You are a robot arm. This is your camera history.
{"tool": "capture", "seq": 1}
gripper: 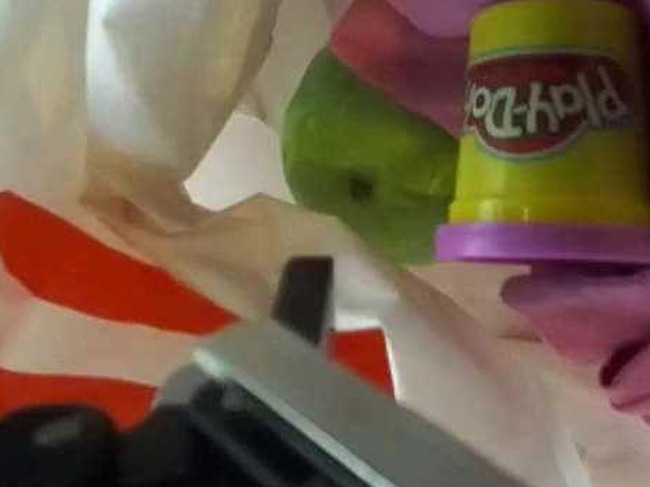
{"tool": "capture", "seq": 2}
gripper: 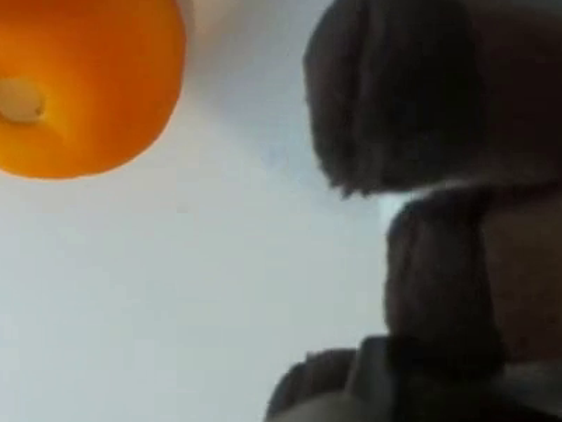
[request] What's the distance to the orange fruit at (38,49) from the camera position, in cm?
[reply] 29.1 cm.
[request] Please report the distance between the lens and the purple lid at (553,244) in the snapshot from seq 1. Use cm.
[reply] 22.7 cm.
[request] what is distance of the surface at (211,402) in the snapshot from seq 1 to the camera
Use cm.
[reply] 11.4 cm.
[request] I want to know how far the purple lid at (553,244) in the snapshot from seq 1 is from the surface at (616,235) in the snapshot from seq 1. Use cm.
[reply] 1.4 cm.
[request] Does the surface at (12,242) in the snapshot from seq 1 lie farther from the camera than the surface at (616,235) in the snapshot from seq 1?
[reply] Yes.
